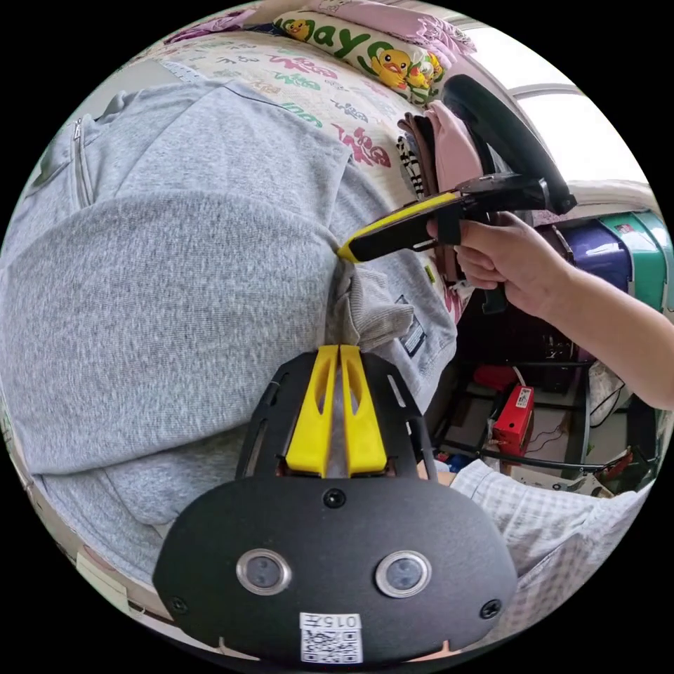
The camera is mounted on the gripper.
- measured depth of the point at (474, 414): 1218 mm
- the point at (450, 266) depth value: 322 mm
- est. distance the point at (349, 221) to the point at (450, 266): 235 mm
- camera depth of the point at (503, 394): 765 mm
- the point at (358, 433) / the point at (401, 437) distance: 17 mm
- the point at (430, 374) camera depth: 254 mm
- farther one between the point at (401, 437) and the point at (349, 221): the point at (349, 221)
